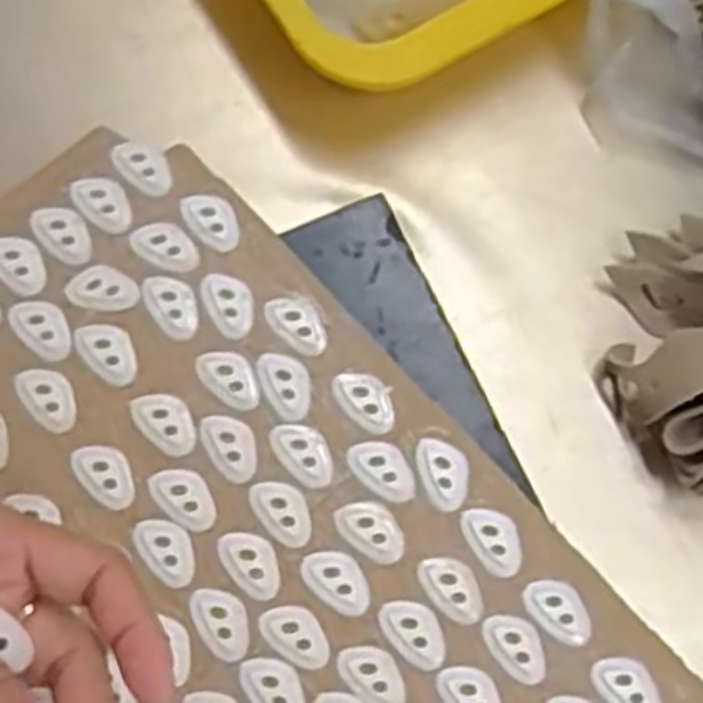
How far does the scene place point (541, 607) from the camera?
35.7 centimetres

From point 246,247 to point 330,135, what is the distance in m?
0.080

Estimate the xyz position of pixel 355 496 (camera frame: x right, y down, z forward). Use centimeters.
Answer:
(0.1, 5.1, 36.3)

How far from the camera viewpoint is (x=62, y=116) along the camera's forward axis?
1.392 ft

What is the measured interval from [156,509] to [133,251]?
0.096 metres

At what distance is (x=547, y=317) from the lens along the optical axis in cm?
41.6

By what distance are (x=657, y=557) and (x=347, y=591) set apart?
122 millimetres

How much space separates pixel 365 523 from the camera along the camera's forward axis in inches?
14.16

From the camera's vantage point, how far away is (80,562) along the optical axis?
281mm

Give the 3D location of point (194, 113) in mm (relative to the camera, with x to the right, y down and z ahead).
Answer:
(-64, -96, 423)

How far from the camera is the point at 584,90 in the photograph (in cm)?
44.3

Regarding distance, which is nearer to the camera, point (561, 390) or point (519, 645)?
point (519, 645)

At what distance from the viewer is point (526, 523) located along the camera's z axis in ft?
1.202

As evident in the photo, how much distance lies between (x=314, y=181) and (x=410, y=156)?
4.1 cm

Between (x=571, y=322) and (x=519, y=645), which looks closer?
(x=519, y=645)

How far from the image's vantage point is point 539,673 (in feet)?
1.154

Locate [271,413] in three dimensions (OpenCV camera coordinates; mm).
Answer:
(-29, 22, 368)

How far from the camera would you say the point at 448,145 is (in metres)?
0.431

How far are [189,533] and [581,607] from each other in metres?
0.138

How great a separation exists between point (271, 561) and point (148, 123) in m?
0.187
